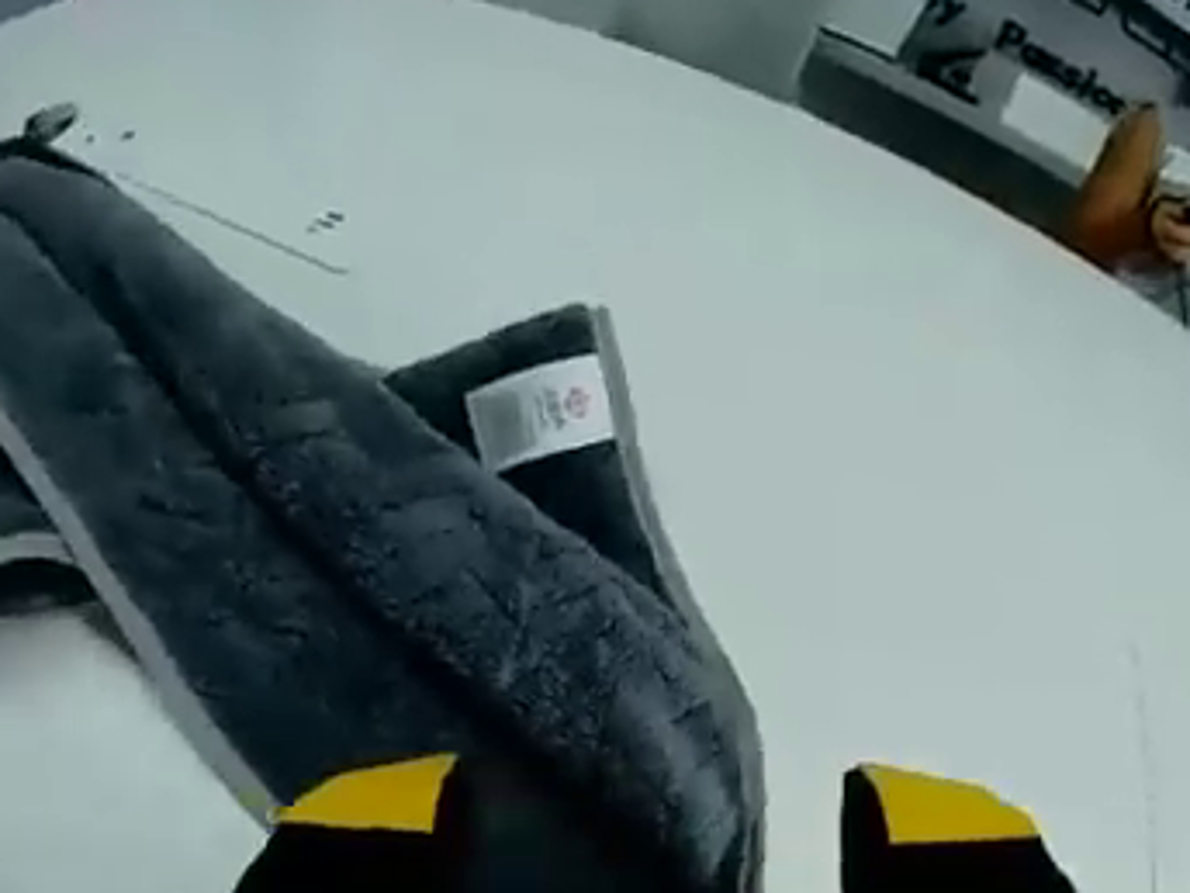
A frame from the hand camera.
the white label at (541, 413) overall length (centimeters): 5
the white label at (541, 413) width, estimated (centimeters): 3
Euclidean distance the white label at (541, 413) to the grey towel at (67, 413) (centimeters): 17
